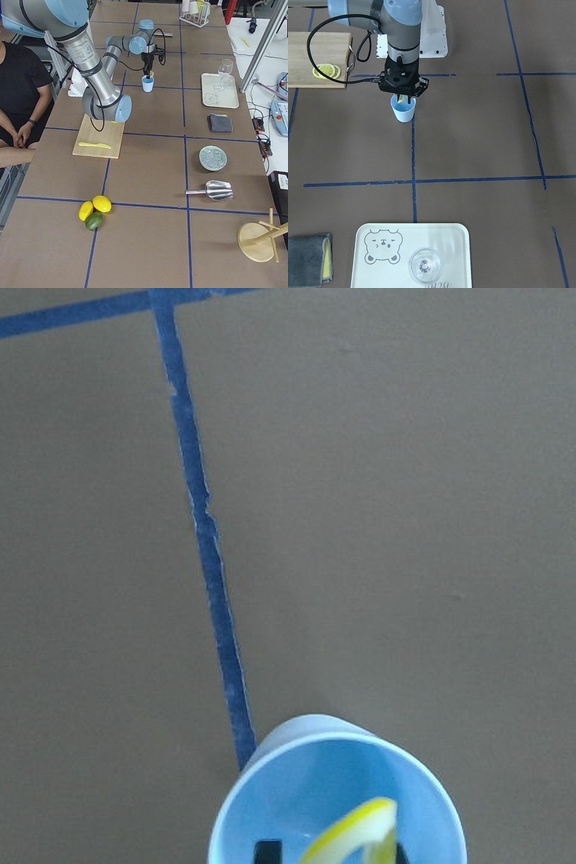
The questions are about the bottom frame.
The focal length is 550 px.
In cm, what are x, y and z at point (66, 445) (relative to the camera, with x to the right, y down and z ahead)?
(-10.1, -6.0, 25.2)

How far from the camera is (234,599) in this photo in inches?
9.92

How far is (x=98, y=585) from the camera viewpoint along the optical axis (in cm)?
25.1

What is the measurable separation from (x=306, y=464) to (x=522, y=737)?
15.8 centimetres

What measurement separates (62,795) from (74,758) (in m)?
0.017

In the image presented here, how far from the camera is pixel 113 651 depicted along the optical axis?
0.819ft

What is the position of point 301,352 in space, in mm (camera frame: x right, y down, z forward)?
(6, -104, 258)

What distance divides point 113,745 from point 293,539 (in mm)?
123

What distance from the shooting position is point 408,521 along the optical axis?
0.840 ft

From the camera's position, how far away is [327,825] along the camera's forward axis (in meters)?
0.243

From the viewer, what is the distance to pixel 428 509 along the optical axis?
256 millimetres

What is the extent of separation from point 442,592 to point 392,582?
0.024 m

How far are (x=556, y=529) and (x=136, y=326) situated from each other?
0.216m

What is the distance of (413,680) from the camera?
25.3 centimetres

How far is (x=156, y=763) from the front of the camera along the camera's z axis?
24.8 centimetres

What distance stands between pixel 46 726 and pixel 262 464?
15.3 centimetres

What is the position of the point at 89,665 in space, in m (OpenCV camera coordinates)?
(-0.089, 0.040, 0.249)

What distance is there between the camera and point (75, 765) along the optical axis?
0.810ft
